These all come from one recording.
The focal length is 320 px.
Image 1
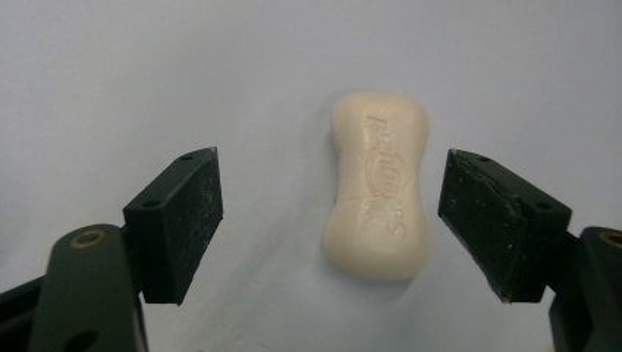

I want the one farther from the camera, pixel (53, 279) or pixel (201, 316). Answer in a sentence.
For pixel (53, 279) versus pixel (201, 316), the deeper object is pixel (201, 316).

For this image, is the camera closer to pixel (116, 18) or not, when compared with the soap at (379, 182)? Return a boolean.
false

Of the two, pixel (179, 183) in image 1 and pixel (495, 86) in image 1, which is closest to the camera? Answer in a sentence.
Comparing pixel (179, 183) in image 1 and pixel (495, 86) in image 1, the smaller distance from the camera belongs to pixel (179, 183) in image 1.

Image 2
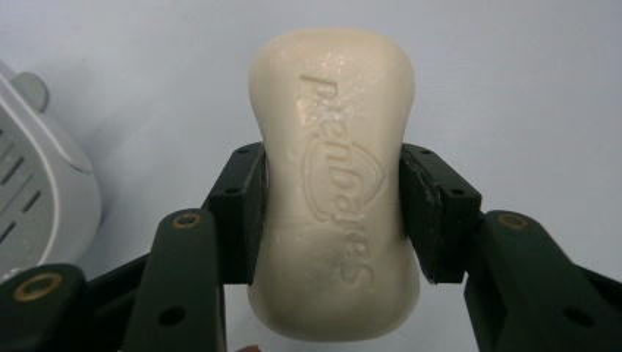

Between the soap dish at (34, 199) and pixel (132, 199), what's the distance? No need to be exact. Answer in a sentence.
The distance of the soap dish at (34, 199) from pixel (132, 199) is about 0.04 meters.

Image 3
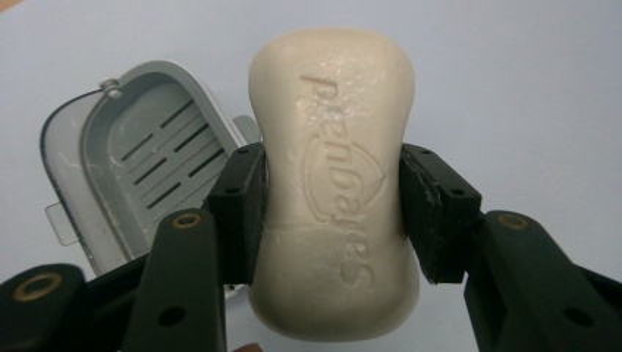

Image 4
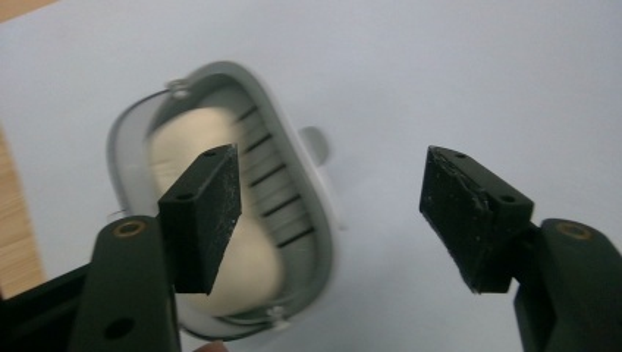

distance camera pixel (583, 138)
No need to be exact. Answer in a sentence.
Along the camera's viewing axis, pixel (583, 138) is 0.21 meters out.

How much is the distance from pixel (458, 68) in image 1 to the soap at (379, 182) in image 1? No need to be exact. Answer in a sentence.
The estimated distance from the soap at (379, 182) in image 1 to pixel (458, 68) in image 1 is 0.11 meters.

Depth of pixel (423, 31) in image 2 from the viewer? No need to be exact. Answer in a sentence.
From where the picture was taken, pixel (423, 31) in image 2 is about 0.19 meters away.

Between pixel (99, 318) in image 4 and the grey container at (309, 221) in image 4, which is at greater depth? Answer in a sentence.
In terms of distance to the camera, between pixel (99, 318) in image 4 and the grey container at (309, 221) in image 4 the larger belongs to the grey container at (309, 221) in image 4.

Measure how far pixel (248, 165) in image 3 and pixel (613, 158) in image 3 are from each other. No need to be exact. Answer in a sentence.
Between pixel (248, 165) in image 3 and pixel (613, 158) in image 3, the distance is 0.24 meters.

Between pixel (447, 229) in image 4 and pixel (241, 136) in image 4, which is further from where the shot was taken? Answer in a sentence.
Checking pixel (241, 136) in image 4 against pixel (447, 229) in image 4, the farther from the camera turns out to be pixel (241, 136) in image 4.

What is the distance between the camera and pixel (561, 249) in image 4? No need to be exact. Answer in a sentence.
The camera sees pixel (561, 249) in image 4 at a depth of 0.06 meters.

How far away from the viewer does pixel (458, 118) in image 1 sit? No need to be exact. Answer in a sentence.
Looking through the camera, pixel (458, 118) in image 1 is about 0.19 meters away.

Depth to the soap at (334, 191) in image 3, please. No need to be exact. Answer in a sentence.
In camera coordinates, the soap at (334, 191) in image 3 has a depth of 0.09 meters.

